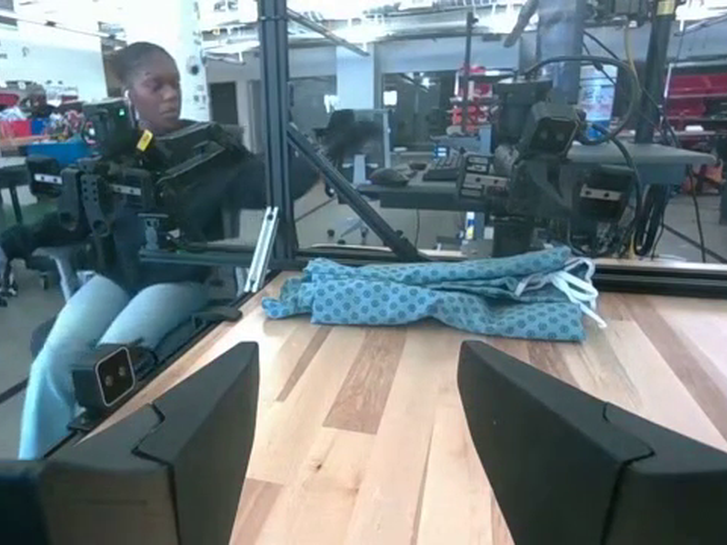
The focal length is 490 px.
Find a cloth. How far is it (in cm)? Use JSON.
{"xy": [511, 295], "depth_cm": 60.3}
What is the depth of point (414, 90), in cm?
414.0
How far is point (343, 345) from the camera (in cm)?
56.1
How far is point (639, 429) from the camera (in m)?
0.066
